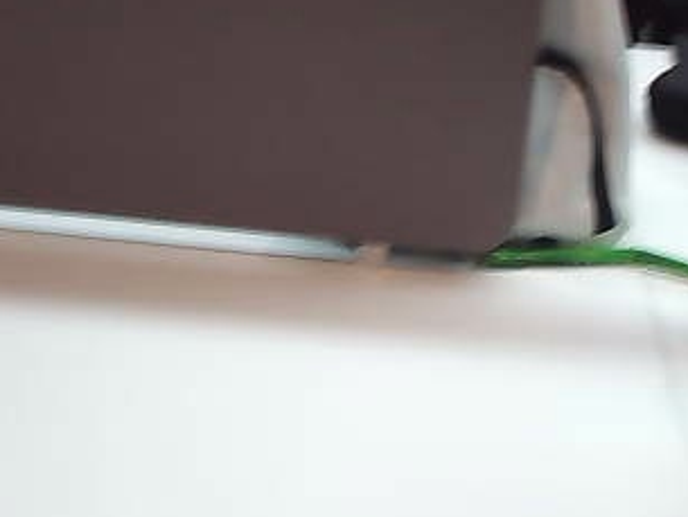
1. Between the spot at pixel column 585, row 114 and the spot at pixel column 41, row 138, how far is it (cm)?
38.1cm or so.
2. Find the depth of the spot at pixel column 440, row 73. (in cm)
Close to 66.0cm.
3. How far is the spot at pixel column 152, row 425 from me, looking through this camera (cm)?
About 55.8cm.
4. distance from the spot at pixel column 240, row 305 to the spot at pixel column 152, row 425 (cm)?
14.2cm
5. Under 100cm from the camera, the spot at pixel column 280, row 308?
yes
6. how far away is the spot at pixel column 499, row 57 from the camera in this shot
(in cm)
That's 65.1cm.
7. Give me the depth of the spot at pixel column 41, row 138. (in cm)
It's roughly 71.9cm from the lens.
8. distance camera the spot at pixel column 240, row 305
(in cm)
The camera is 68.2cm from the spot at pixel column 240, row 305.
